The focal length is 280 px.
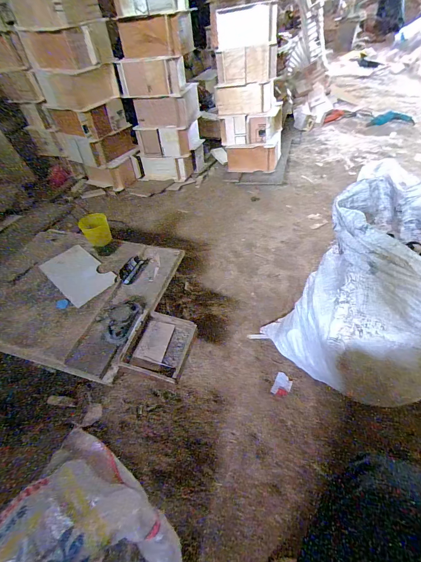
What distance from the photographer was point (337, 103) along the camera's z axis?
1.898m

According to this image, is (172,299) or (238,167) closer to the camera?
(172,299)

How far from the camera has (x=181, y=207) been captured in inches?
50.87

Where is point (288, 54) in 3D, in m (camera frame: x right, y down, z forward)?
(0.618, -1.802, 2.264)

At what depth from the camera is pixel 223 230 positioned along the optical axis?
1188 mm

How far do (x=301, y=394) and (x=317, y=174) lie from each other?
1.177 m

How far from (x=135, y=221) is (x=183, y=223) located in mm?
203

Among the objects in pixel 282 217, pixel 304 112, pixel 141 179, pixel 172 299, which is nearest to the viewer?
pixel 172 299

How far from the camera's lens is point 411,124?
1.805 meters

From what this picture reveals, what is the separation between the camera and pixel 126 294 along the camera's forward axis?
747mm

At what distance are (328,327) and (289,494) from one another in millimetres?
362

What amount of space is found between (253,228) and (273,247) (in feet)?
0.488

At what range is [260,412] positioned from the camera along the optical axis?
28.16 inches

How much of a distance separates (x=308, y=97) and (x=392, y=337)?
1.865 metres

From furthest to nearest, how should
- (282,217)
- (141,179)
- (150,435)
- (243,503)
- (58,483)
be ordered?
(141,179) > (282,217) > (150,435) > (243,503) > (58,483)

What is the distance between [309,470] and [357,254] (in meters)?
0.487

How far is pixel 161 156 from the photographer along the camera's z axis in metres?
1.306

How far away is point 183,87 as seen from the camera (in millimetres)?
1189

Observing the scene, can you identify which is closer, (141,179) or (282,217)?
(282,217)

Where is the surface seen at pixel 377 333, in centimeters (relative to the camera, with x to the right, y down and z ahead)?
(29.8, 9.3, 50.8)

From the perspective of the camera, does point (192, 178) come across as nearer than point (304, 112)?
Yes

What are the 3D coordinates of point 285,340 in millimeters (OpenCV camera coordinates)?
(197, 156, 747)

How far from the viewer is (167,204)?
4.288 ft
